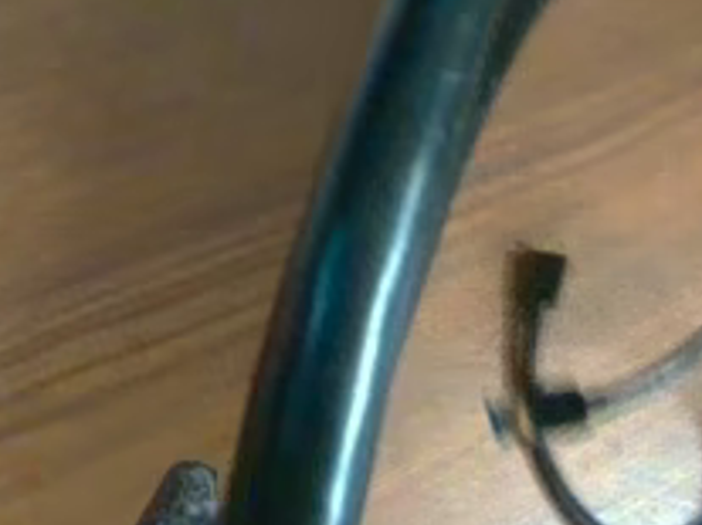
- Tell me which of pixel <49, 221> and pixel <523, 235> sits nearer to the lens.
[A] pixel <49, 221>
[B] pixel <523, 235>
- A
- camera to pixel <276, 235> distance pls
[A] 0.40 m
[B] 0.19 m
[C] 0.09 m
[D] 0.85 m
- A
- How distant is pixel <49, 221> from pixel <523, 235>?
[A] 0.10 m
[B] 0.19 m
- B
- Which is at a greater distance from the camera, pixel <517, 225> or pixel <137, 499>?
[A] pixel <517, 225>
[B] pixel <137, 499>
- A
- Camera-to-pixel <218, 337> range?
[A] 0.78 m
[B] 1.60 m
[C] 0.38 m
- C
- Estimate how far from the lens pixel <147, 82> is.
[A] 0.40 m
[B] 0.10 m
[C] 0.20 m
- A
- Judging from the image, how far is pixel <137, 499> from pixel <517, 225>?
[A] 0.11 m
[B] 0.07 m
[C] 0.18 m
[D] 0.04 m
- C
